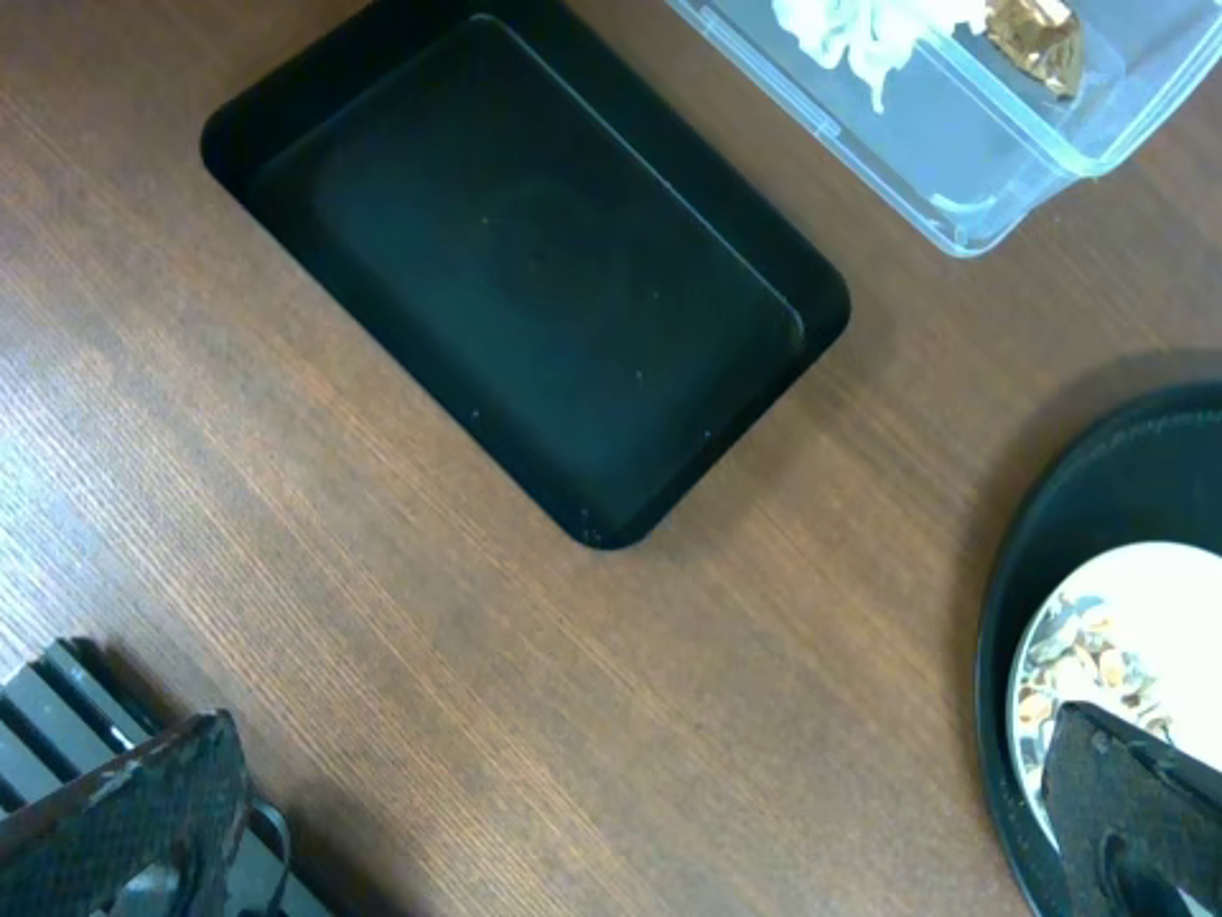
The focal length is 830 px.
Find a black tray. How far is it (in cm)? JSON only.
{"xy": [576, 276], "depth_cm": 42.1}
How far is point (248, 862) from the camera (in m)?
0.319
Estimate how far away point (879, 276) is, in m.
0.456
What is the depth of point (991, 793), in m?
0.395
